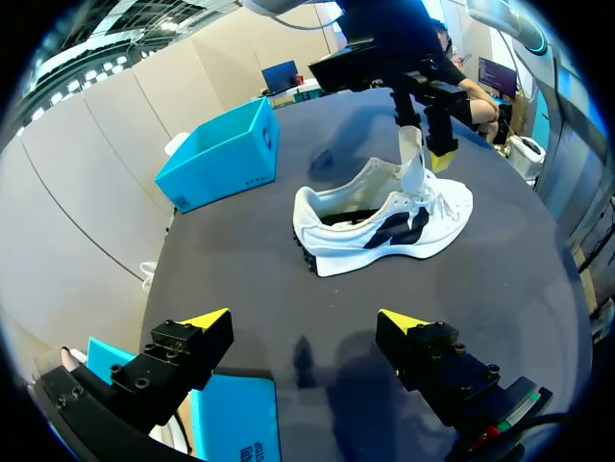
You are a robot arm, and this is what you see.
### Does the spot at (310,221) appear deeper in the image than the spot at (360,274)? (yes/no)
No.

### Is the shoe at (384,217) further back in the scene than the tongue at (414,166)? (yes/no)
Yes.

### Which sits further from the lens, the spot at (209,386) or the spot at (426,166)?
The spot at (426,166).

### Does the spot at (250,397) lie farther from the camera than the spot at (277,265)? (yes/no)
No.

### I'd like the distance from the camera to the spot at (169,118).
Approximately 1.72 m.

